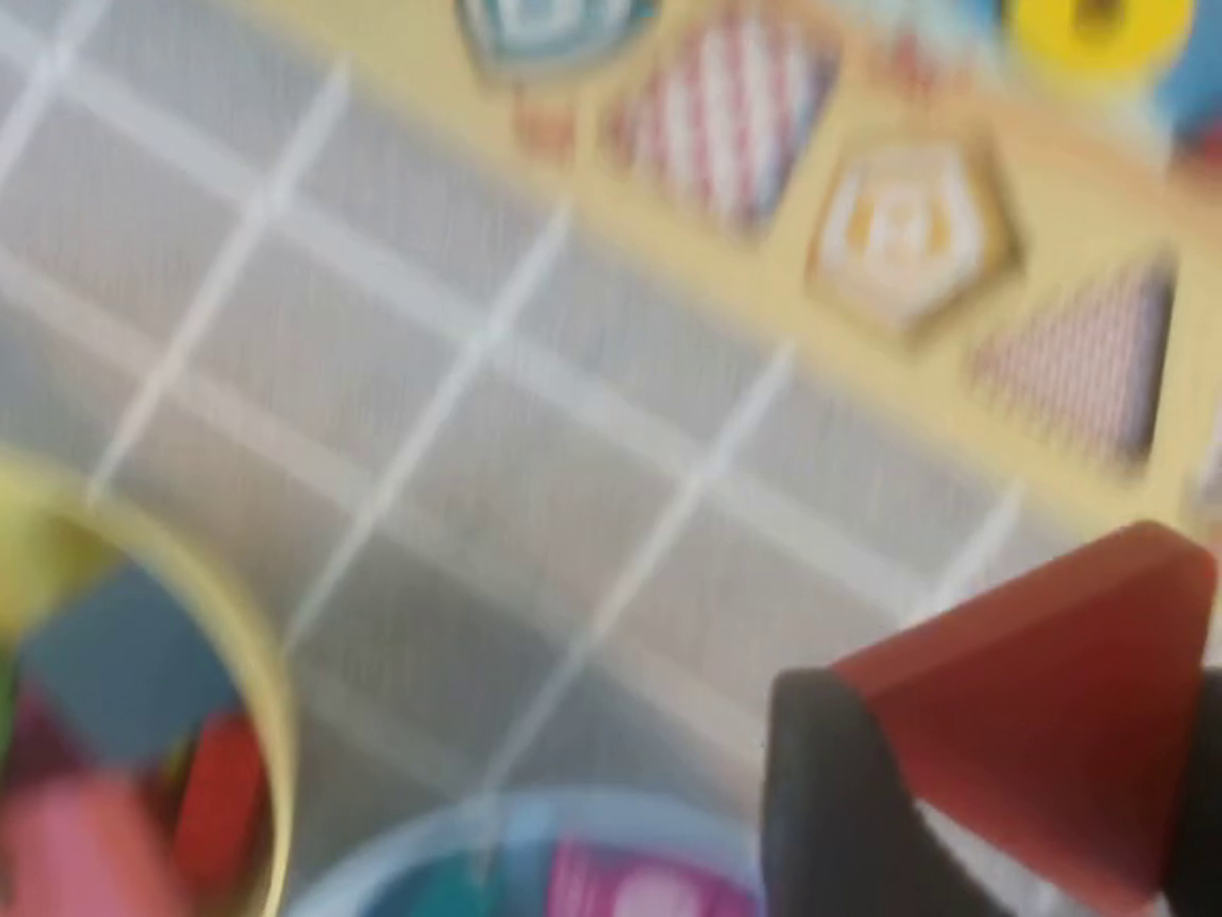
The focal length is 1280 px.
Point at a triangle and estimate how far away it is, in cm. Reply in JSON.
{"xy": [1083, 361], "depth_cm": 22.2}
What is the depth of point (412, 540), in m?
0.243
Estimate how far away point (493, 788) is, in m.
0.246
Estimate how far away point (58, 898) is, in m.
0.227
